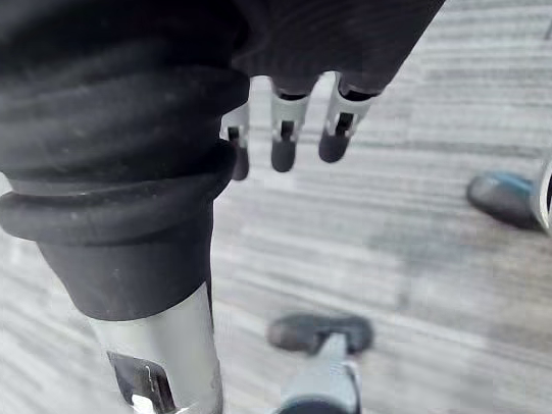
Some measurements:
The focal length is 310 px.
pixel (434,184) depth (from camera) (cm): 57.0
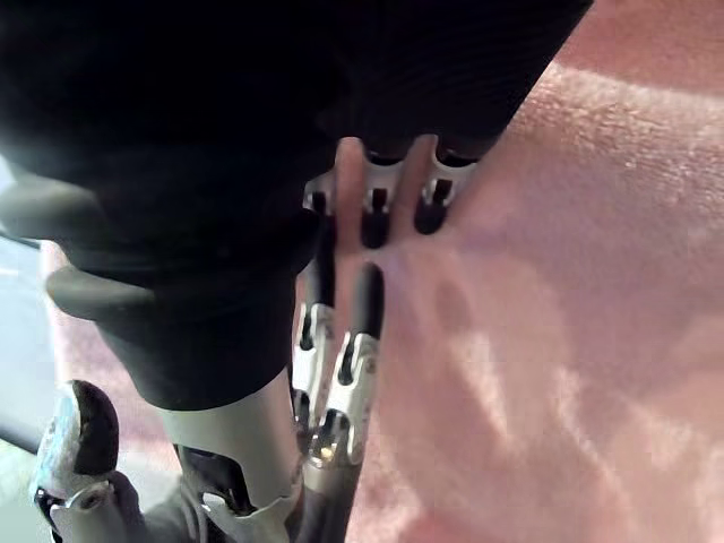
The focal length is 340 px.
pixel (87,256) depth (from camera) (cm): 5.5
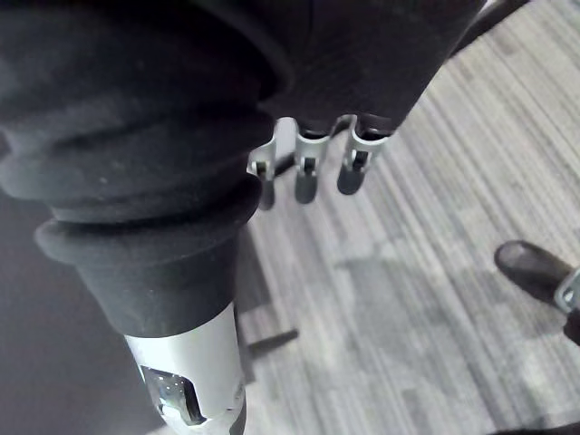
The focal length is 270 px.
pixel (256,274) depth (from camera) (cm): 80.8
